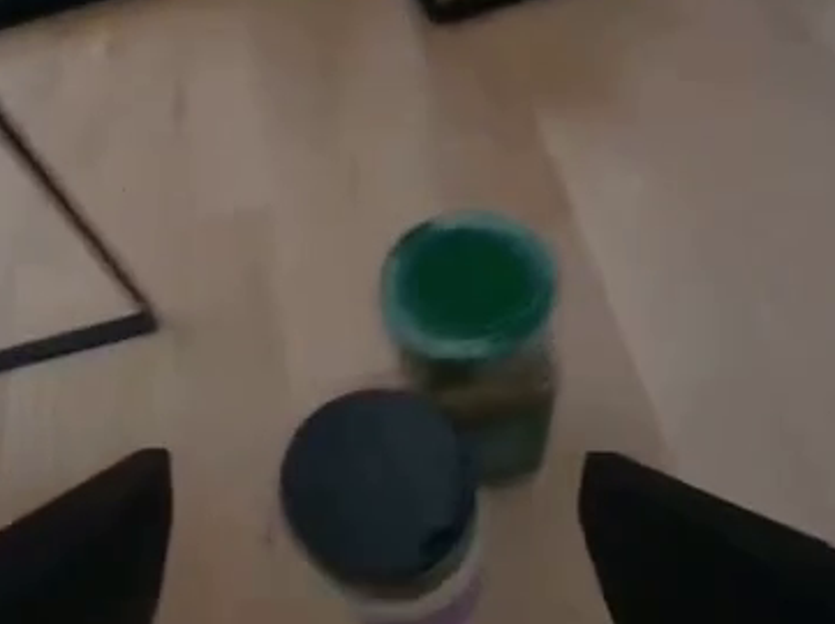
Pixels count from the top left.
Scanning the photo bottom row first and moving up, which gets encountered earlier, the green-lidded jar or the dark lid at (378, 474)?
the dark lid
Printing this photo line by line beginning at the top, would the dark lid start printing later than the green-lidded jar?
yes
